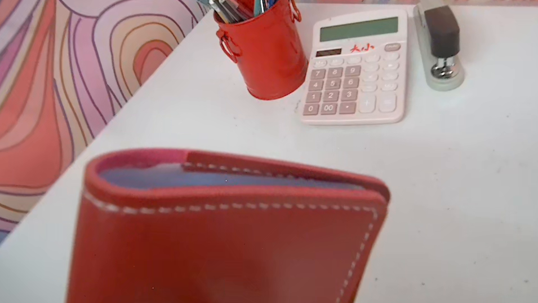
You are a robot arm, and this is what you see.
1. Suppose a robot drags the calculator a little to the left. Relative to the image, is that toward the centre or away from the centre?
Toward the centre
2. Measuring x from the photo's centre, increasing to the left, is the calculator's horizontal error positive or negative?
Negative
